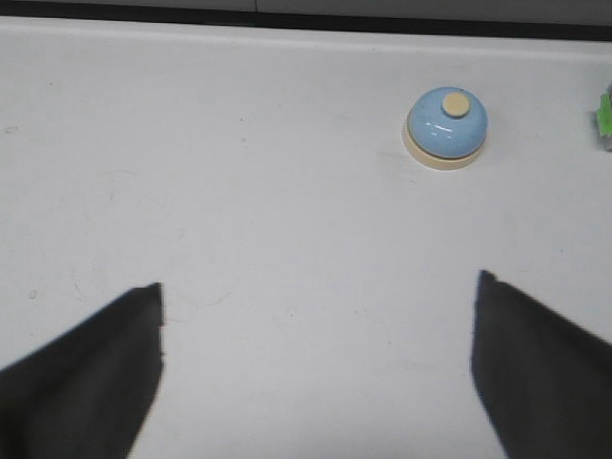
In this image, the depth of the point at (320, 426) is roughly 32.7 centimeters.
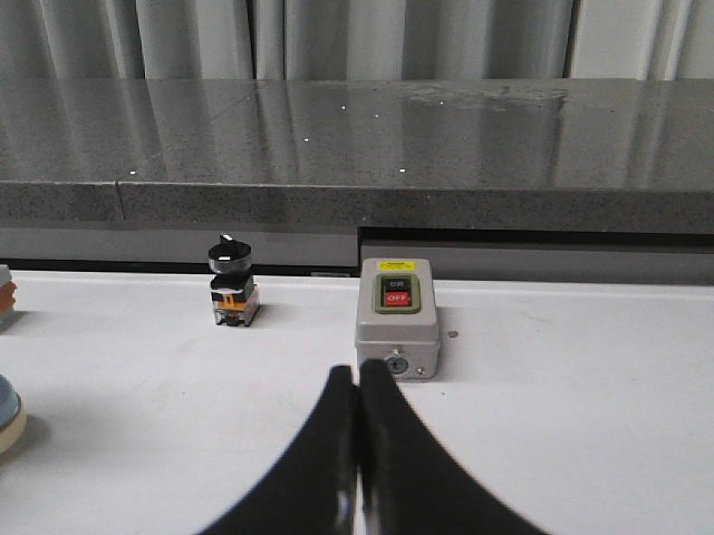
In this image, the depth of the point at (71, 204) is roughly 51.9 centimeters.
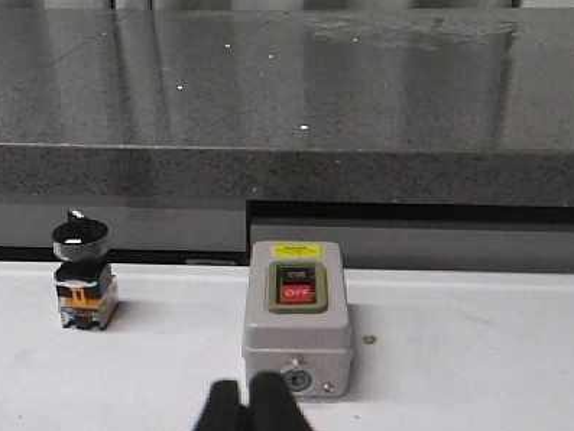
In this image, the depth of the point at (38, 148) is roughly 49.2 centimeters.
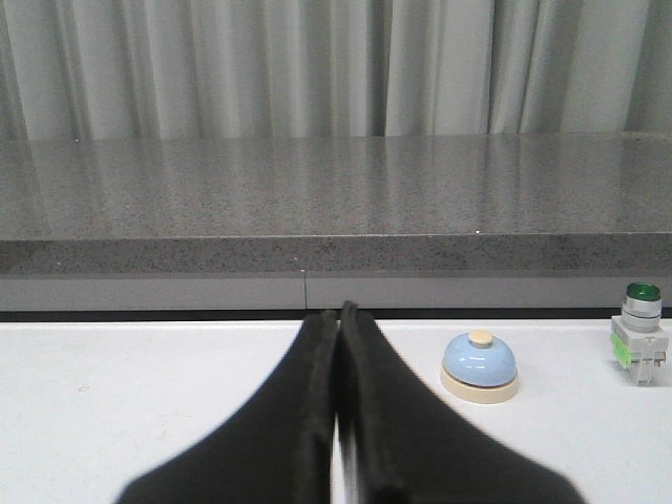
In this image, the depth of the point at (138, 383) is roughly 45.3 centimeters.
